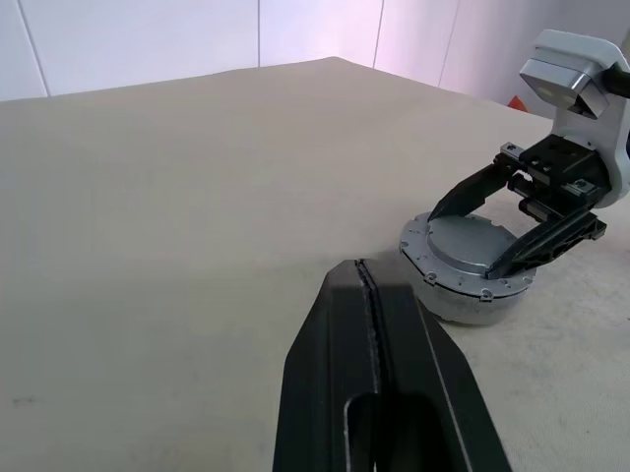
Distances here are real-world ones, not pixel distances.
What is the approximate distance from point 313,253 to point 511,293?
0.149m

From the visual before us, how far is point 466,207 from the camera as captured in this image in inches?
11.65

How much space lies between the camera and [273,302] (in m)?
0.272

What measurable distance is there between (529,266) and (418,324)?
8.39 inches

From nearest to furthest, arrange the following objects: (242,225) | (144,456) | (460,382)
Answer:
(460,382) → (144,456) → (242,225)

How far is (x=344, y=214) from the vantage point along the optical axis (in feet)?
1.208

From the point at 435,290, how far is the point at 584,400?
0.103 m

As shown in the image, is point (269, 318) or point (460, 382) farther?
point (269, 318)

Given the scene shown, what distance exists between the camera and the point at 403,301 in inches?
2.83

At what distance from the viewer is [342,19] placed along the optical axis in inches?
34.17

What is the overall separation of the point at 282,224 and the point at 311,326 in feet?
0.927

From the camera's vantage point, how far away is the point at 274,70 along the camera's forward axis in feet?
2.689

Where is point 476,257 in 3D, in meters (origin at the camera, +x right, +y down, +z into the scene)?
(0.102, 0.012, 0.254)

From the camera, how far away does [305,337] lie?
0.219 feet

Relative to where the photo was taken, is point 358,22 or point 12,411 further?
point 358,22

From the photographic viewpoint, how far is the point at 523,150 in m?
0.275

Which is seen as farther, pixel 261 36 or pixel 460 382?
pixel 261 36

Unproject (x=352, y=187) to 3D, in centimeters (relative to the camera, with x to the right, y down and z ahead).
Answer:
(3.4, -5.4, 41.4)

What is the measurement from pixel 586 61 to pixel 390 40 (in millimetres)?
884

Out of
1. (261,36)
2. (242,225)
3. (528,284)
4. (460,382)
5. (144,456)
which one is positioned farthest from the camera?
(261,36)

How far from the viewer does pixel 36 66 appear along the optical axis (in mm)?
561

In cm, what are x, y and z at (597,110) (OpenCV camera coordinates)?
(15.2, -7.1, 21.3)

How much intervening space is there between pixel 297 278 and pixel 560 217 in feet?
0.612
